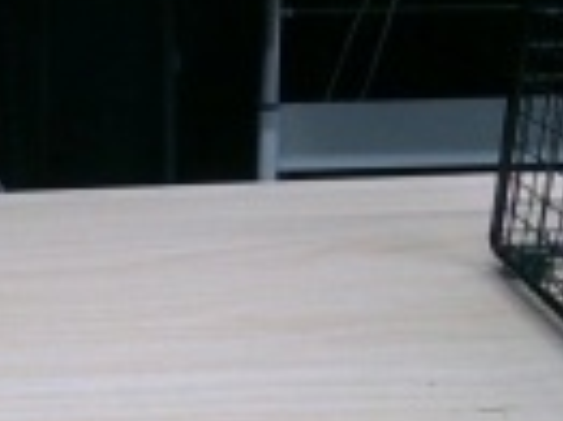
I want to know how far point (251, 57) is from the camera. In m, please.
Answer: 2.03 m from the camera.
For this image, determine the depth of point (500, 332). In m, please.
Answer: About 0.36 m from the camera.
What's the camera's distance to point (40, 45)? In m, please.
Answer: Roughly 1.68 m.
